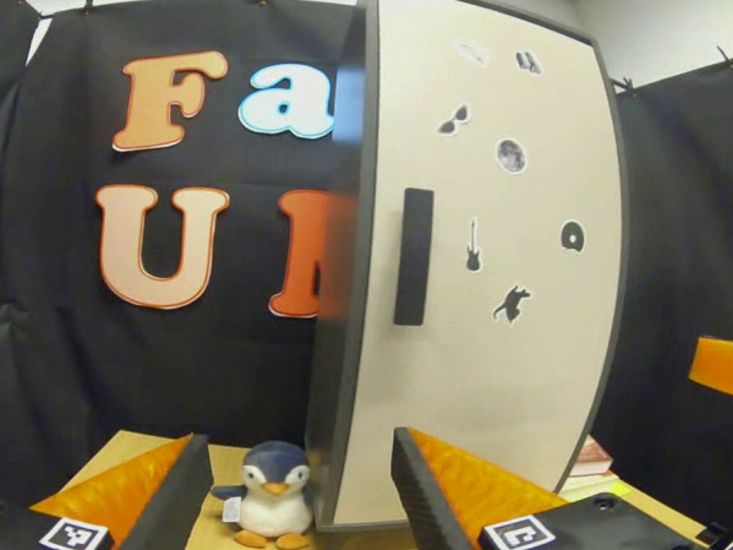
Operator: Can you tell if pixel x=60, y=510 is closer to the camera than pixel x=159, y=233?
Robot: yes
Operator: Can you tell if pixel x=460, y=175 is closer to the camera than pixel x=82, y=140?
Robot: yes
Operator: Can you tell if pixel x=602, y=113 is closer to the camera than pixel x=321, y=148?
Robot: yes
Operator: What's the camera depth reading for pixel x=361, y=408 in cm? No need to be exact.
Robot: 43
